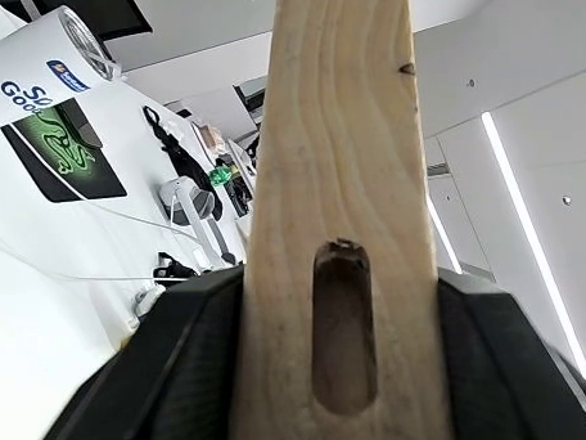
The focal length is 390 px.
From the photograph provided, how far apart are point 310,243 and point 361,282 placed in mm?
14

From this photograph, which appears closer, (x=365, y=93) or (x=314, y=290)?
(x=314, y=290)

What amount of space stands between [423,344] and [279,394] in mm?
28

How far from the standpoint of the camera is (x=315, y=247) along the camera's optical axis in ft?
0.268

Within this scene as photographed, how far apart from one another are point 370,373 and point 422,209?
1.47 inches

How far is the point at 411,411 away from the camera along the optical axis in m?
0.065

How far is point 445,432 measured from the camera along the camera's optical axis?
2.52 inches

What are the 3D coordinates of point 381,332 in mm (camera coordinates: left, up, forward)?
(-17, -22, 72)

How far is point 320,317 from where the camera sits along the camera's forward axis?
0.078m

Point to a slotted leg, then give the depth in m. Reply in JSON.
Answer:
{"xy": [338, 107], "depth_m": 0.100}

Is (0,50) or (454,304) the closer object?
(454,304)

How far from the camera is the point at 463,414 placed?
6.1cm

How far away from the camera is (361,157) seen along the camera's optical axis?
0.303 ft

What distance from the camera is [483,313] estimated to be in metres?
0.061

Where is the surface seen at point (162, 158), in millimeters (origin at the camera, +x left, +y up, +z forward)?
(386, 179, 1235)

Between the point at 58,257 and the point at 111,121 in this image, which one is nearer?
the point at 58,257

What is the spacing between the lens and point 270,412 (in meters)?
0.067

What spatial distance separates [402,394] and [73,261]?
58.9 centimetres
